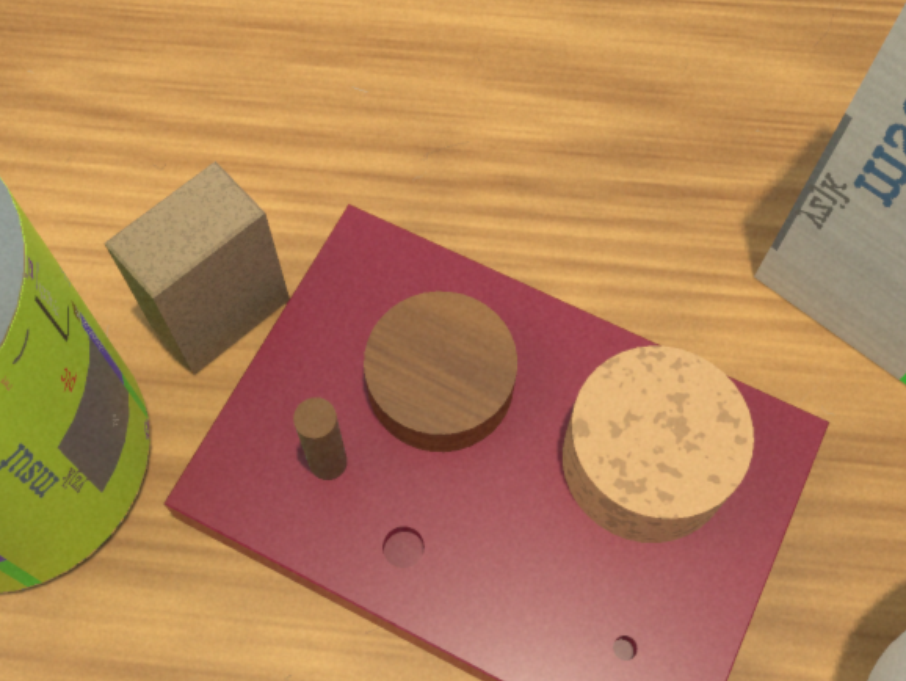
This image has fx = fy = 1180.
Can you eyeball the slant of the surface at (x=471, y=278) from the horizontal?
0°
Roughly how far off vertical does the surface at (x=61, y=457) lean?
0°
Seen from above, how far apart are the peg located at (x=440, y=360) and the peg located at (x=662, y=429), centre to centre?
5.5 centimetres
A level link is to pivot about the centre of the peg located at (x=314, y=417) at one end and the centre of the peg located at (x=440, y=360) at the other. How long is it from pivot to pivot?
3.5 centimetres
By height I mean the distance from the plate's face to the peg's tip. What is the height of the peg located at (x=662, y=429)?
2.4 centimetres
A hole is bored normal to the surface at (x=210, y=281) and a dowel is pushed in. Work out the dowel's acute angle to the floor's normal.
90°
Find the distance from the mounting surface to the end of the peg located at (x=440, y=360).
1.4 centimetres
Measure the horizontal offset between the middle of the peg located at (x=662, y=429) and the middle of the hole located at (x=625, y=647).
4.6 centimetres
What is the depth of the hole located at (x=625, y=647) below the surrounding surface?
0.6 centimetres
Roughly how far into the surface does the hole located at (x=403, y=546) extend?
0.6 centimetres
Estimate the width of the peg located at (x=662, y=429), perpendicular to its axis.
4.2 centimetres
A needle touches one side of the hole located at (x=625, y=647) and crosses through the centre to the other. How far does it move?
0.6 centimetres
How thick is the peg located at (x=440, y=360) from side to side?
3.8 centimetres
